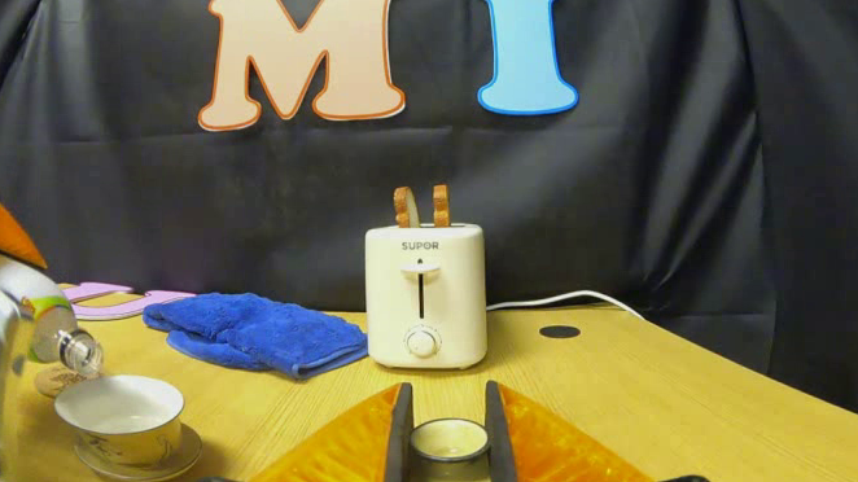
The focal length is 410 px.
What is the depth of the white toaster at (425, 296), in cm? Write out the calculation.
Real size: about 13.2 cm
Endpoints: (365, 298), (485, 295)
Apparent size = sqrt((485 - 365)^2 + (298 - 295)^2) = 120 px
Distance = focal length * real size / apparent size = 410 * 13.2 / 120 = 45.1 cm
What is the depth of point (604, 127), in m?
0.655
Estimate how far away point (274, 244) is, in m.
0.725
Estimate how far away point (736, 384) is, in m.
0.312
